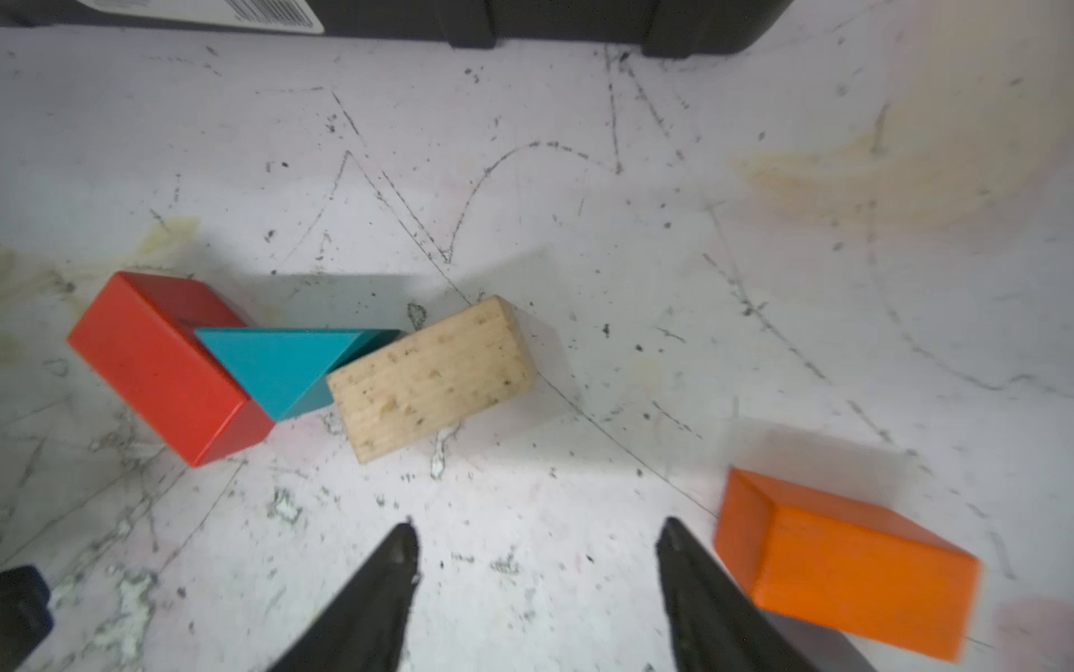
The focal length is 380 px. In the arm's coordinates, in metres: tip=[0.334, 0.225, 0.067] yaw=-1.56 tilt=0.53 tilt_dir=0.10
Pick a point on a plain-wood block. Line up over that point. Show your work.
Plain-wood block: at (456, 367)
Going straight down, the gripper lands at: (540, 481)
Offset right in the picture ≈ -0.026 m
Offset up in the picture ≈ 0.041 m
Picture right, in the arm's axes = (cos(yaw), sin(yaw)) = (cos(-1.56), sin(-1.56)) = (0.011, -1.000)
Picture up, in the arm's axes = (-sin(yaw), cos(yaw)) = (1.000, 0.011)
Move = offset right · picture right + offset up · picture up = -0.026 · (0.011, -1.000) + 0.041 · (1.000, 0.011) = (0.041, 0.026) m
Goal = tip + move = (0.334, 0.225) + (0.041, 0.026) = (0.375, 0.251) m
Length of the move = √(0.041² + 0.026²) = 0.049 m
Already lined up (within 0.02 m)? 0.049 ≥ 0.02, so no
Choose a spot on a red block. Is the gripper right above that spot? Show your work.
Red block: at (136, 339)
Going straight down, the gripper lands at: (540, 481)
Offset right in the picture ≈ -0.130 m
Offset up in the picture ≈ 0.047 m
Picture right, in the arm's axes = (cos(yaw), sin(yaw)) = (cos(-1.56), sin(-1.56)) = (0.011, -1.000)
Picture up, in the arm's axes = (-sin(yaw), cos(yaw)) = (1.000, 0.011)
Move = offset right · picture right + offset up · picture up = -0.130 · (0.011, -1.000) + 0.047 · (1.000, 0.011) = (0.046, 0.131) m
Goal = tip + move = (0.334, 0.225) + (0.046, 0.131) = (0.380, 0.356) m
Length of the move = √(0.046² + 0.131²) = 0.139 m
Lined up (within 0.02 m)? 0.139 ≥ 0.02, so no
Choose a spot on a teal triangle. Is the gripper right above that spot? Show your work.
Teal triangle: at (281, 362)
Going straight down, the gripper lands at: (540, 481)
Offset right in the picture ≈ -0.081 m
Offset up in the picture ≈ 0.042 m
Picture right, in the arm's axes = (cos(yaw), sin(yaw)) = (cos(-1.56), sin(-1.56)) = (0.011, -1.000)
Picture up, in the arm's axes = (-sin(yaw), cos(yaw)) = (1.000, 0.011)
Move = offset right · picture right + offset up · picture up = -0.081 · (0.011, -1.000) + 0.042 · (1.000, 0.011) = (0.041, 0.081) m
Goal = tip + move = (0.334, 0.225) + (0.041, 0.081) = (0.375, 0.306) m
Length of the move = √(0.041² + 0.081²) = 0.091 m
Lined up (within 0.02 m)? 0.091 ≥ 0.02, so no
